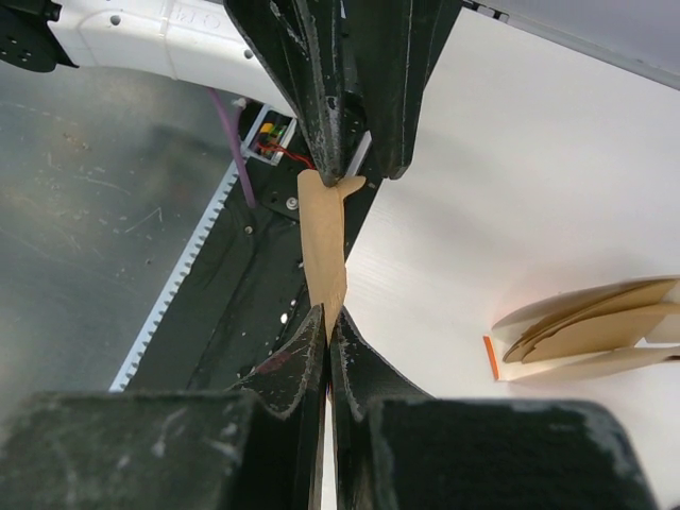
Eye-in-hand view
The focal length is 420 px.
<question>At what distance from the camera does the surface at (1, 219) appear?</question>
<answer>434 mm</answer>
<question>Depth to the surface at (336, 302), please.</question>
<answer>132 mm</answer>
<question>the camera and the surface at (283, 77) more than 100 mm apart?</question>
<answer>Yep</answer>
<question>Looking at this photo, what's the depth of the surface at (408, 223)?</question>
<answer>450 mm</answer>
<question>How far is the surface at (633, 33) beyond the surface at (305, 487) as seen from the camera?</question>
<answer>465 mm</answer>
